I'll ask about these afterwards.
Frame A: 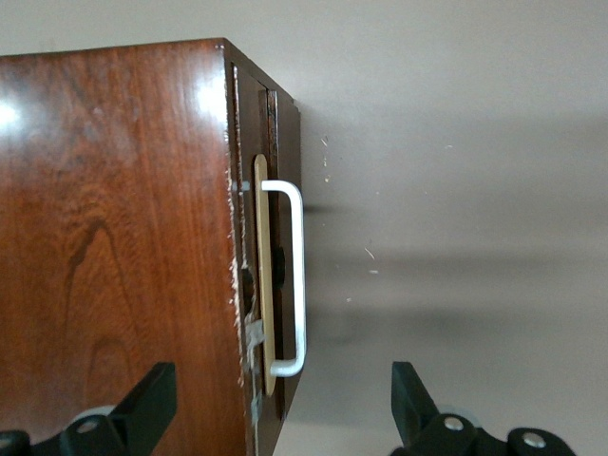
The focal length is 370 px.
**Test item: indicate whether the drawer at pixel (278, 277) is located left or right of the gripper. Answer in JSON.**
{"estimate": "left"}

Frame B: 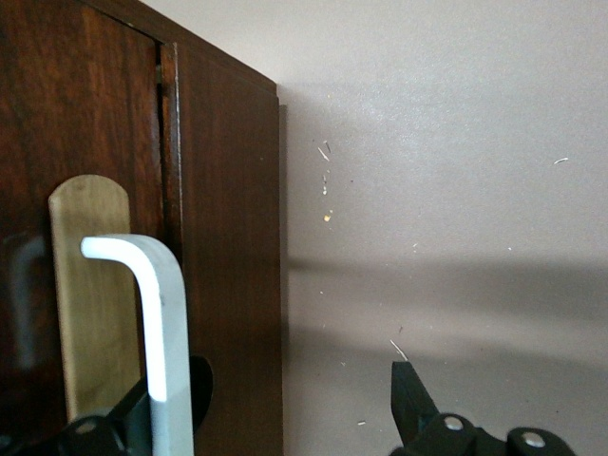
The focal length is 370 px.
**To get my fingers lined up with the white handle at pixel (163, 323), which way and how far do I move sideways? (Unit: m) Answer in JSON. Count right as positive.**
{"right_m": -0.035}

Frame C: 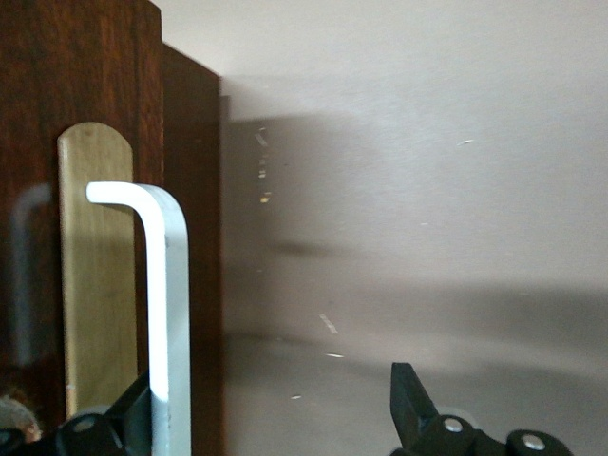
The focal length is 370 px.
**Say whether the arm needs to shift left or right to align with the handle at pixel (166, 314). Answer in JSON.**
{"estimate": "left"}

